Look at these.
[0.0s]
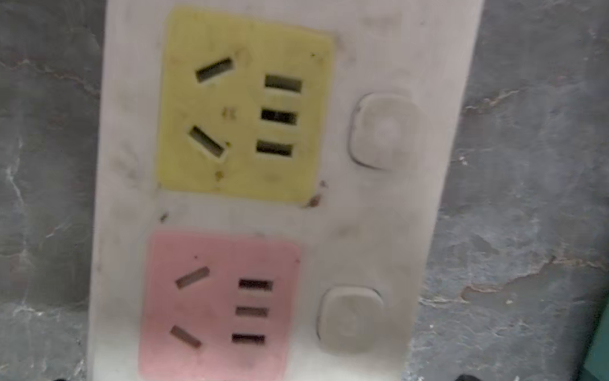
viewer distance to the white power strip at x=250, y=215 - 84 millimeters
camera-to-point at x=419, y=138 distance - 89 millimeters
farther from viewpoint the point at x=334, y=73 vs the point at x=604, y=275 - The point at x=604, y=275
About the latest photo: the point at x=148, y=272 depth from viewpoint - 81 millimeters
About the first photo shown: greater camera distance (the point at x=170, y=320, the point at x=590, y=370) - The point at x=590, y=370
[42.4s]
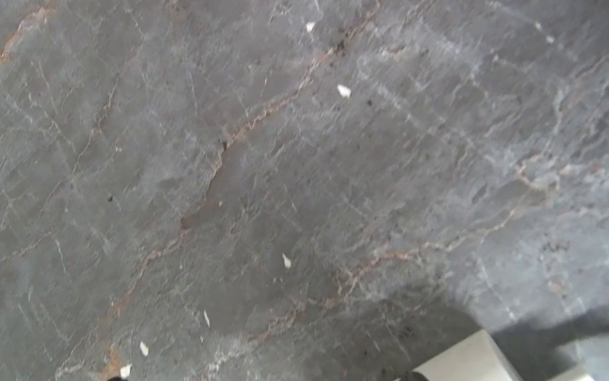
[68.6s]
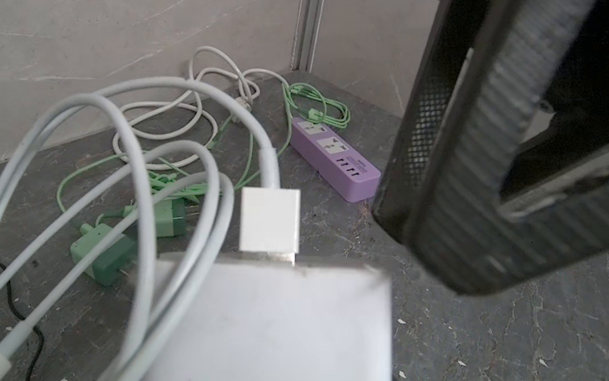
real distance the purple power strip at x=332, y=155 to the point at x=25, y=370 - 387 millimeters
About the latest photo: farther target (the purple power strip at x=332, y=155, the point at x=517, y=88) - The purple power strip at x=332, y=155
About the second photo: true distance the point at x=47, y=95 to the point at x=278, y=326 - 143 millimeters
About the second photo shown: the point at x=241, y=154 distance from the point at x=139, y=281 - 67 millimeters
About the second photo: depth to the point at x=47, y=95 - 165 millimeters
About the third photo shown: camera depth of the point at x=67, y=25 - 449 millimeters
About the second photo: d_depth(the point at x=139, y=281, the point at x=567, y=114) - 41 millimeters
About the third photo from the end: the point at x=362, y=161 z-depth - 87 millimeters
